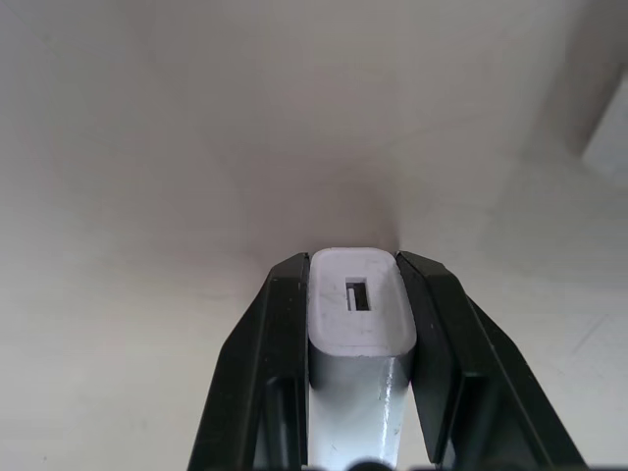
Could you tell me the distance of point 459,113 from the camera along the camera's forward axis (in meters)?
0.083

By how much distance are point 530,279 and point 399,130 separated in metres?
0.058

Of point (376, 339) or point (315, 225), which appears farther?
point (315, 225)

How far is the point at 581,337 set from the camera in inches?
4.71

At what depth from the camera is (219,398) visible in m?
0.061

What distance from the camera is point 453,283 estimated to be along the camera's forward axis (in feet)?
0.254

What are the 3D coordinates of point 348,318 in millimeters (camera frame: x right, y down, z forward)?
(7, 17, 81)

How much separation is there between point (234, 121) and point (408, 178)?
42 mm

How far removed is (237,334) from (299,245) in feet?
0.122

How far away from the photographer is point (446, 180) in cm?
9.1

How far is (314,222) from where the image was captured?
98mm

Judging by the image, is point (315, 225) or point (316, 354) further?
point (315, 225)

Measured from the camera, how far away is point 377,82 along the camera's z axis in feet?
0.262

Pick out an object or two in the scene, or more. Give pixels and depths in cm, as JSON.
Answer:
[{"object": "white charger", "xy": [358, 316], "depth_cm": 8.1}]

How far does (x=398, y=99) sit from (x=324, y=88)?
1.6 centimetres

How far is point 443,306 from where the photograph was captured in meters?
0.072

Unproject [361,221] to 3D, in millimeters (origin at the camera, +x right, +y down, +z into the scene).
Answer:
(12, -4, 98)
